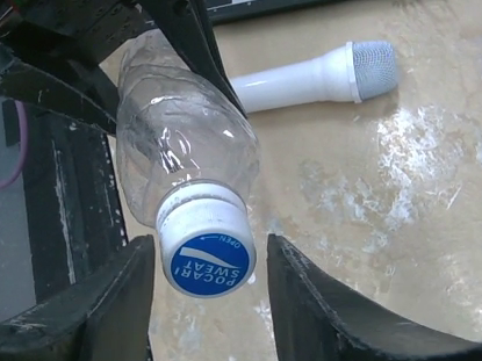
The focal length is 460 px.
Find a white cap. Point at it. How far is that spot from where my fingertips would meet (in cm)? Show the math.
Where the fingertips would meet: at (209, 245), depth ≈ 14.9 cm
White cap: at (208, 250), depth ≈ 13.6 cm
Ahead = object depth − fingertip depth = 13.6 − 14.9 = -1.3 cm
Right of the fingertips ≈ 0.0 cm
Down from the fingertips ≈ 0.0 cm
Straight-line distance = √(ahead² + right² + down²) = √((-1.3)² + 0.0² + 0.0²) = 1.3 cm
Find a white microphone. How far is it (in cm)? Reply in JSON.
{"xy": [358, 72], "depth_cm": 35.0}
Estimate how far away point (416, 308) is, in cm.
33.2
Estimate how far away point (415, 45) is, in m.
0.384
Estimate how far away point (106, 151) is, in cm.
47.8
